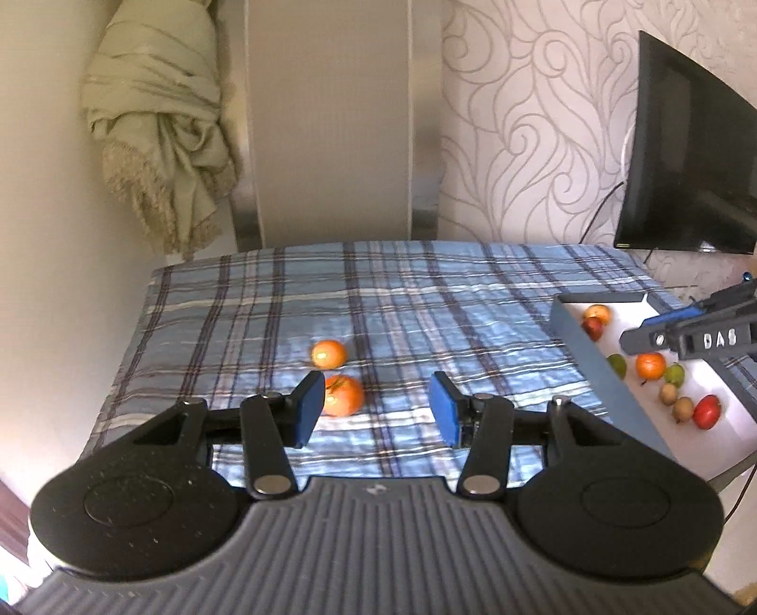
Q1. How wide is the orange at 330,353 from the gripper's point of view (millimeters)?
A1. 36 millimeters.

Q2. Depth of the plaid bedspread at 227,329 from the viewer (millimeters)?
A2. 410 millimeters.

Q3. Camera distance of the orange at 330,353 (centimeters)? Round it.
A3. 35 centimeters.

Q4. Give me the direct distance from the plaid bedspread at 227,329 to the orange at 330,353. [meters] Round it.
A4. 0.15 meters.

